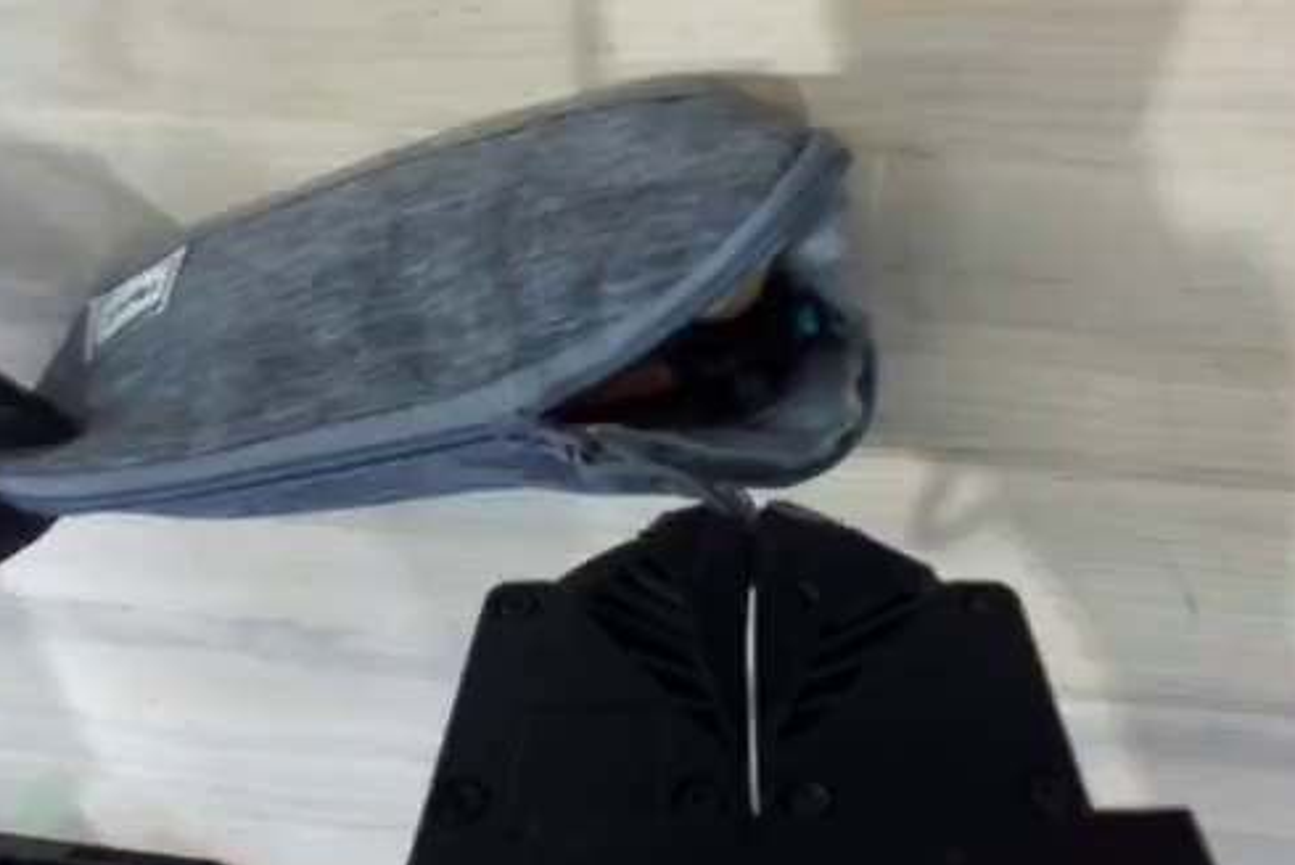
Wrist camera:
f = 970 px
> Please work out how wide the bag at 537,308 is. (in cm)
8.9 cm
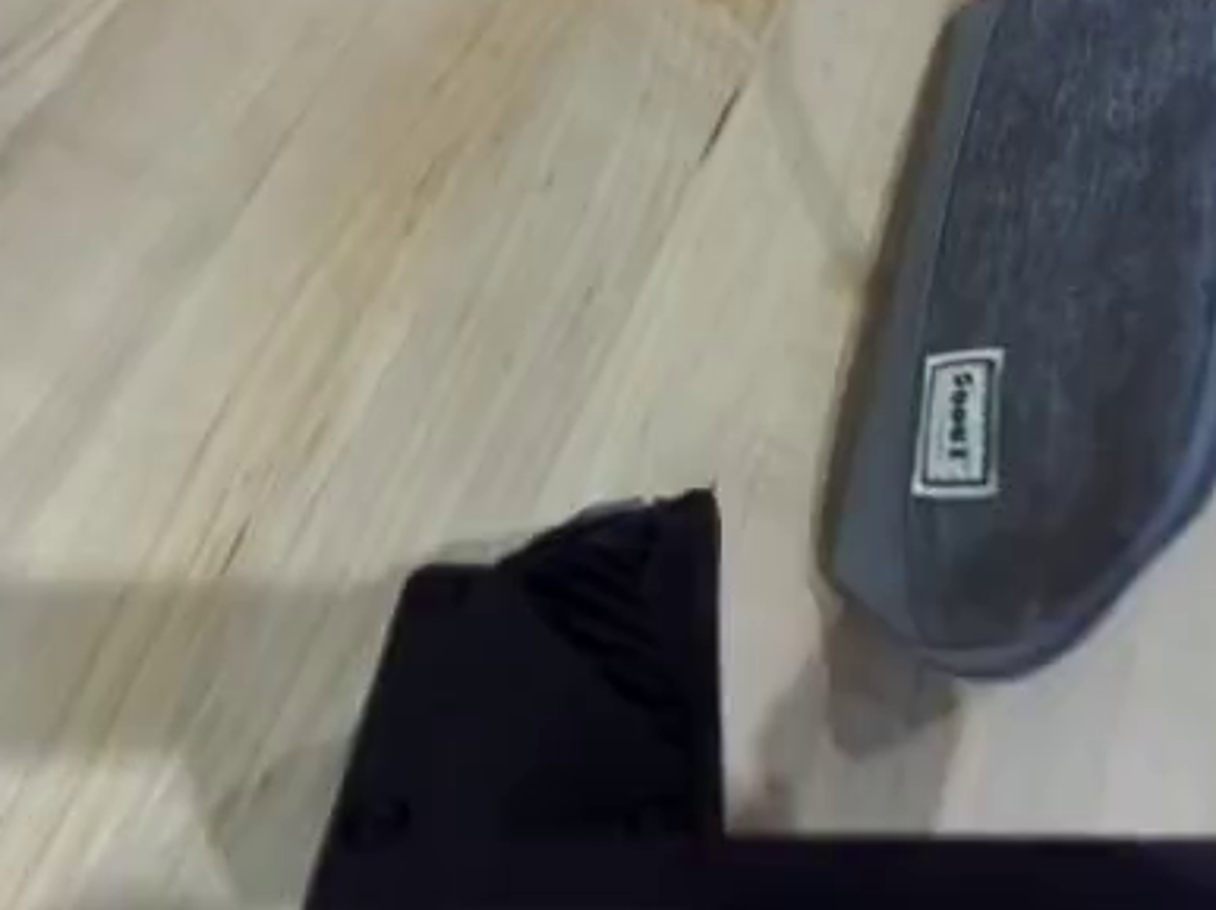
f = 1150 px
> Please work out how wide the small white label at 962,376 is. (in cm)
1.9 cm
